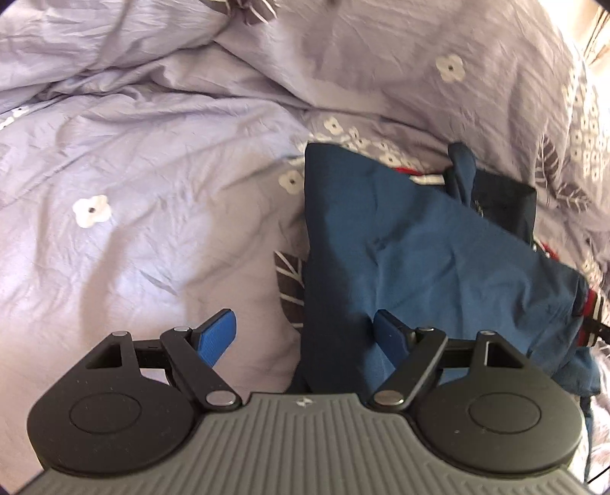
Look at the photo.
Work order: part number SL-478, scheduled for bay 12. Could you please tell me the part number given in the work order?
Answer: SL-478
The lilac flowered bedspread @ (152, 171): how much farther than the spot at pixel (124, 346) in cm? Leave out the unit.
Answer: 10.1
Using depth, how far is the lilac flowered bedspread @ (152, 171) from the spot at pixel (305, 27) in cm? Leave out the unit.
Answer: 18.7
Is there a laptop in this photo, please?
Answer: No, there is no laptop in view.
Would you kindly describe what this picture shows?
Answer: A black and grey gripper with blue pads on its fingers is held over a folded navy garment with red and white trim, lying on pale purple bedding with a flower and leaf pattern.
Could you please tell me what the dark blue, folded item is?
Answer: A piece of clothing
